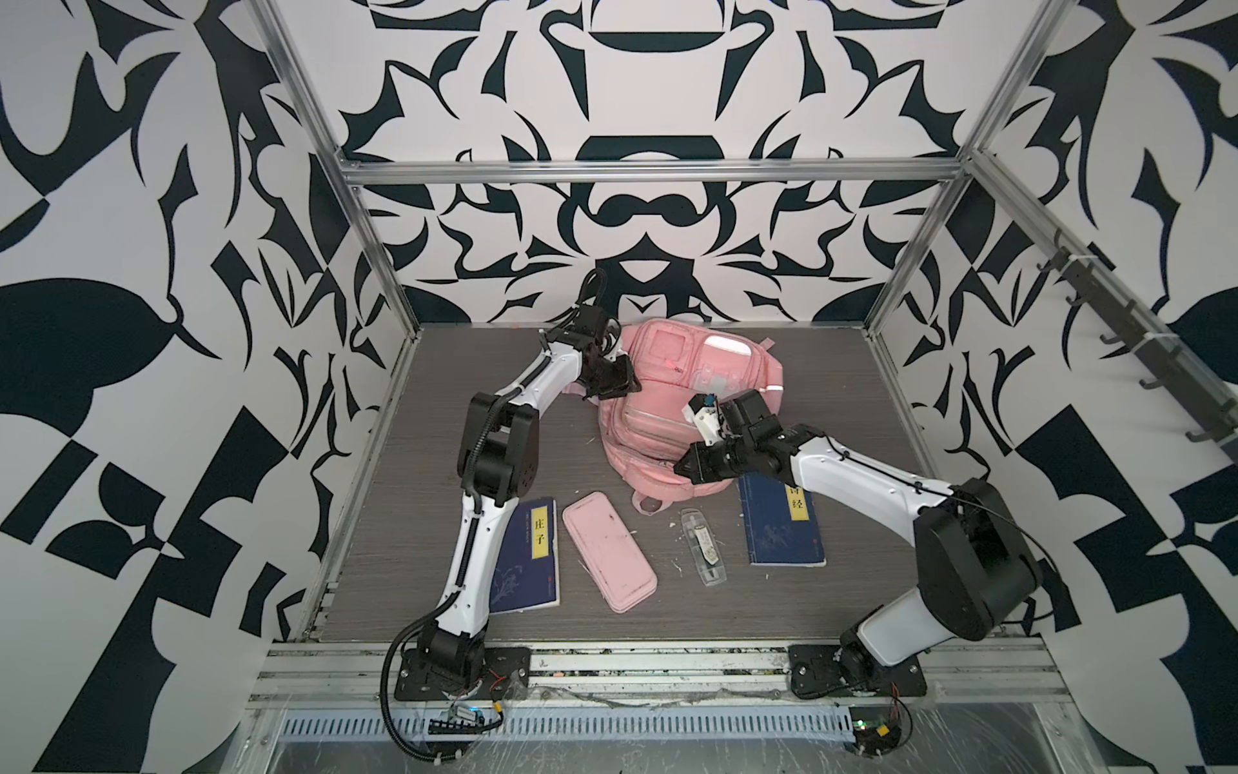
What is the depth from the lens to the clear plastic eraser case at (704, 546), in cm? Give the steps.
Opposite edges: (691, 507), (717, 584)
Physical span ≈ 13.8 cm
Span in the image = sqrt((717 - 691)^2 + (584 - 507)^2) = 81 px
Focal length ≈ 490 px
Depth = focal length * physical span / span in the image = 490 * 13.8 / 81 = 83.5 cm
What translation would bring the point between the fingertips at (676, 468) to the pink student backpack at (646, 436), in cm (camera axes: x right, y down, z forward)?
-4.8, -4.6, 9.8
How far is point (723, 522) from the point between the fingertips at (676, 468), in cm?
14.7
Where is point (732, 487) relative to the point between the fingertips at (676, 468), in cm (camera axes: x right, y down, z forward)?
11.9, 5.3, 8.1
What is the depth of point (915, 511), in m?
0.484
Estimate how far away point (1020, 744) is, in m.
0.710
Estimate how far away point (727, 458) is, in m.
0.762
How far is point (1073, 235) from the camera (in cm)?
73.7
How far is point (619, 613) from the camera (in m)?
0.808
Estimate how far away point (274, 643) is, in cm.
78.5
